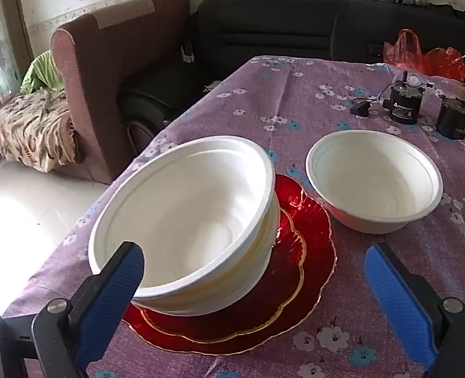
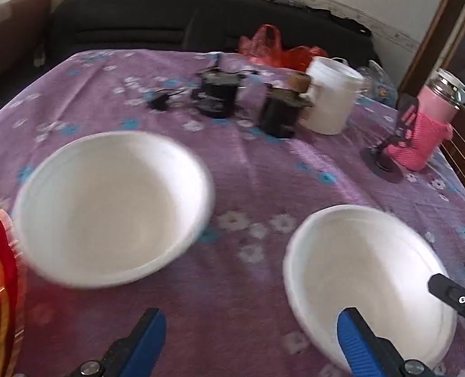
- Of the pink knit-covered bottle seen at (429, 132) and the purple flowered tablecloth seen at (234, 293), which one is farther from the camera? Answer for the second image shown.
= pink knit-covered bottle
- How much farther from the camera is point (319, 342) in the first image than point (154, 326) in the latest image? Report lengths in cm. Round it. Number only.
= 11
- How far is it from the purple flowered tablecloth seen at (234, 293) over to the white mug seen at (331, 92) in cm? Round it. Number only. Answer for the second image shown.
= 31
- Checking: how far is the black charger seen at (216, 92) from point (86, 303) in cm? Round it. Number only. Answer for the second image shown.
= 30
